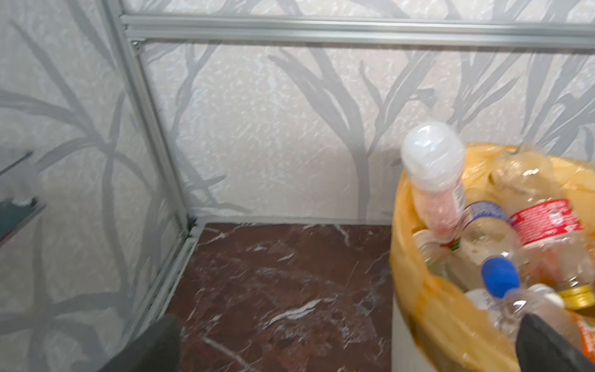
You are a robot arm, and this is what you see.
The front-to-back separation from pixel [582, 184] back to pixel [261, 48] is 21.8 centimetres.
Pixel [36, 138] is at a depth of 46.6 centimetres.
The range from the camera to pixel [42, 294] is 50.1 centimetres.
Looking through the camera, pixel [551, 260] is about 31.3 centimetres away.
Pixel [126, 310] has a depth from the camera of 66.3 centimetres.
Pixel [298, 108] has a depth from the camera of 61.3 centimetres.
